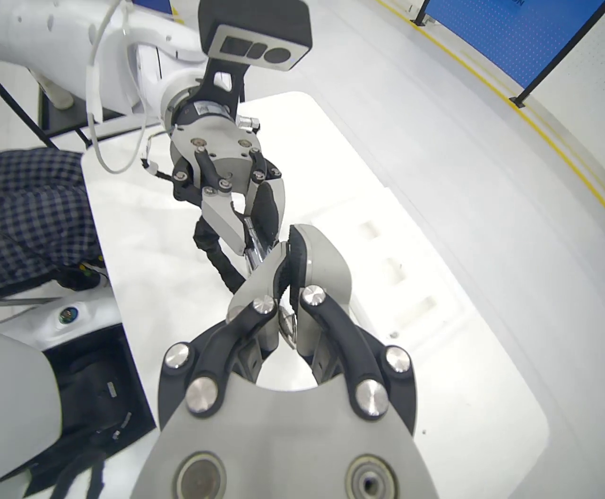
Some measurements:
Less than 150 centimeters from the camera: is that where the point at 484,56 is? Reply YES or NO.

NO

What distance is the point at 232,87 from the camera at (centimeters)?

About 20.7 centimeters

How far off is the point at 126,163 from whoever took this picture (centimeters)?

About 48.5 centimeters

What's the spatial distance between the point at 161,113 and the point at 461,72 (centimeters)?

About 285.0 centimeters

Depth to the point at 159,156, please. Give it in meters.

About 0.504 meters

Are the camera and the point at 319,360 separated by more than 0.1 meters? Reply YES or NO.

NO

